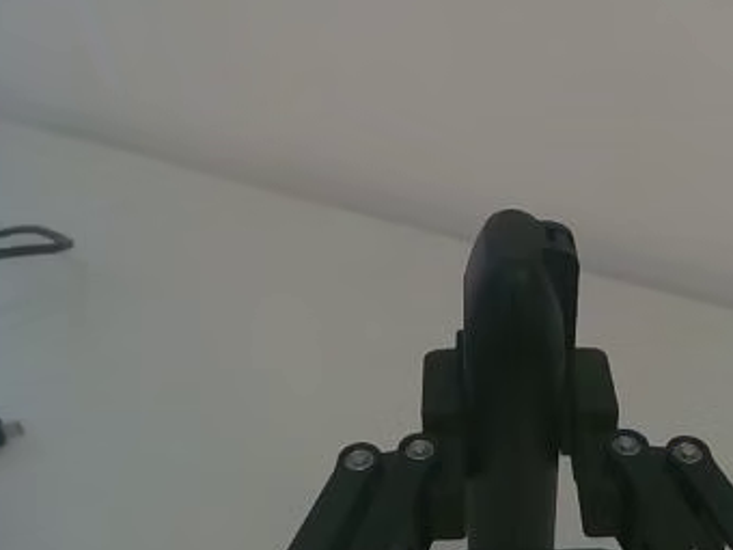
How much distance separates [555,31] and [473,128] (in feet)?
0.235

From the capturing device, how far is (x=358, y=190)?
497mm

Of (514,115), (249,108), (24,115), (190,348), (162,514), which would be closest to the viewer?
(162,514)

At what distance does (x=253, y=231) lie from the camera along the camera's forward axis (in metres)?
0.416

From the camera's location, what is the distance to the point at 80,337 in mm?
356

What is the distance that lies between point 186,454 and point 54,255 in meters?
0.156

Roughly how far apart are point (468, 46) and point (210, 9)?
0.164 meters

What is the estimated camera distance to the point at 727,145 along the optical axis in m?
0.369

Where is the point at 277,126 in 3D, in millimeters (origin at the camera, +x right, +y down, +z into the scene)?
(-52, -88, 507)

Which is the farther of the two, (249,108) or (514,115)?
(249,108)

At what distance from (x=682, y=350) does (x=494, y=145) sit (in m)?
0.161

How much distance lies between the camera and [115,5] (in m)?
0.528

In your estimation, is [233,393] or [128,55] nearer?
[233,393]

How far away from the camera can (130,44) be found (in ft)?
1.763

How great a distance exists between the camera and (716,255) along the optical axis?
1.297 ft

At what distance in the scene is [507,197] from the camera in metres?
0.446

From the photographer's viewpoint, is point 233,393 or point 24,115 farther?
point 24,115

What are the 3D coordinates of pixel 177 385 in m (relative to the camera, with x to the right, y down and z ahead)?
(-0.068, 0.039, 0.326)

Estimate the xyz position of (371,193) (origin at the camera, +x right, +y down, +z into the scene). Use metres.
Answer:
(0.004, -0.048, 0.493)

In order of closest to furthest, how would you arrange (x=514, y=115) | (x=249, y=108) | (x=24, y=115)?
(x=514, y=115), (x=249, y=108), (x=24, y=115)

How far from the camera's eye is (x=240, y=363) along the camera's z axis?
333 mm

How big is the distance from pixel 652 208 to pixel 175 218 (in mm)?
234

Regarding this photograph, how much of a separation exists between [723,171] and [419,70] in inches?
6.36
